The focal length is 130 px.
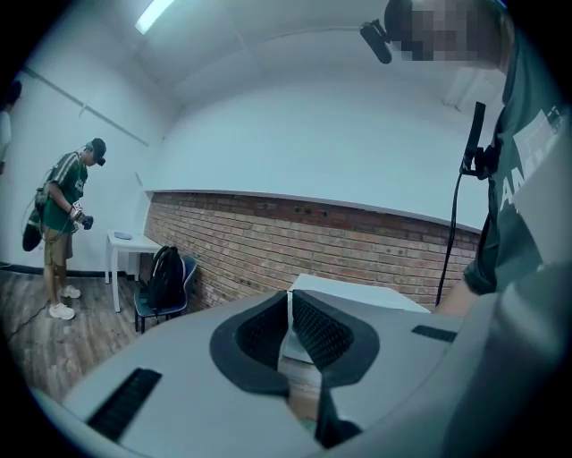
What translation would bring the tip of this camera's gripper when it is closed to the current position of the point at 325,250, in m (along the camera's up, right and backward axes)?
(-0.100, 0.243, -0.736)

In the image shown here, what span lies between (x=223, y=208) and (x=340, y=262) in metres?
1.015

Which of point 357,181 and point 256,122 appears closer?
point 357,181

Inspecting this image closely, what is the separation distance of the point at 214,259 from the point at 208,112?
184.4 centimetres

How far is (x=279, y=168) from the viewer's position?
87.7 cm

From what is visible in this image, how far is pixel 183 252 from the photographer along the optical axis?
116.3 cm

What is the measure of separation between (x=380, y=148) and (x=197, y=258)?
1719 mm

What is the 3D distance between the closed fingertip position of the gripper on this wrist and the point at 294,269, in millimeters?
800

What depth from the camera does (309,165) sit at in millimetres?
826

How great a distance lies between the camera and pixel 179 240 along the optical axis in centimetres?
121.1

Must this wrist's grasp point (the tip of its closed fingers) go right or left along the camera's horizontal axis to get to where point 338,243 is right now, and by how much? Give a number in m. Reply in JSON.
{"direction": "right", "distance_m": 0.322}

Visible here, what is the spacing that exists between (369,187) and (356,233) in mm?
302

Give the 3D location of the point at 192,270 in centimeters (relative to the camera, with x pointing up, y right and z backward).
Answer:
(-36.0, -78.2, -95.7)

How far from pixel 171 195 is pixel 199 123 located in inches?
38.92

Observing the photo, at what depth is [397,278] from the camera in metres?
0.694

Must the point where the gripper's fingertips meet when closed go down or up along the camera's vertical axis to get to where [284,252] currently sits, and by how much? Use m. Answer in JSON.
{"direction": "down", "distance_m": 0.121}

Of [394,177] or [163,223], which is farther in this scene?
[163,223]

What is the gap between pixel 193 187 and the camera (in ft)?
3.530

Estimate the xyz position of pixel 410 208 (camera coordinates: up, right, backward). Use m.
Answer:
(0.109, 0.735, -0.633)

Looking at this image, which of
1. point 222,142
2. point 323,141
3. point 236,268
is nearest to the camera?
point 323,141

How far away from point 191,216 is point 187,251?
1.196 feet

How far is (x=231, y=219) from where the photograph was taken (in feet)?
3.506

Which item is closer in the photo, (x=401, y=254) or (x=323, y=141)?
(x=401, y=254)

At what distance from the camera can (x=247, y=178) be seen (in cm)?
93.0

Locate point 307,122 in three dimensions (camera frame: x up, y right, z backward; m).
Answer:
(0.819, 0.156, -0.888)

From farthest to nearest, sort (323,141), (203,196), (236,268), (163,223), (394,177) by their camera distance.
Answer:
(163,223) → (203,196) → (236,268) → (323,141) → (394,177)

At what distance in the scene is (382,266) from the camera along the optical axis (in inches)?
28.98
